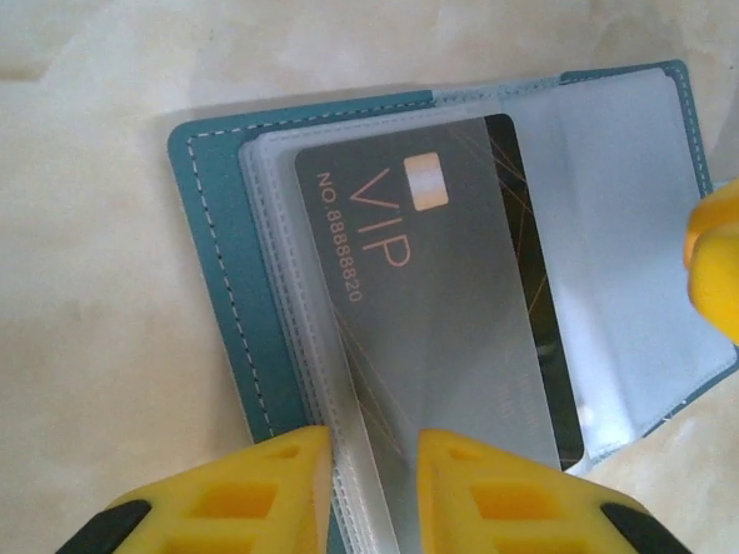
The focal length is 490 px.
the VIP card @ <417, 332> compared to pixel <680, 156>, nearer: The VIP card @ <417, 332>
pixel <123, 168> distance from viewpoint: 87 millimeters
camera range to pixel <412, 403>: 100 millimeters
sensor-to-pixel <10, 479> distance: 78 millimeters
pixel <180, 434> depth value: 90 millimeters
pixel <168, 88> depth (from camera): 91 millimeters
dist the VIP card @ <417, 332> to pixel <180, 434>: 49 millimeters
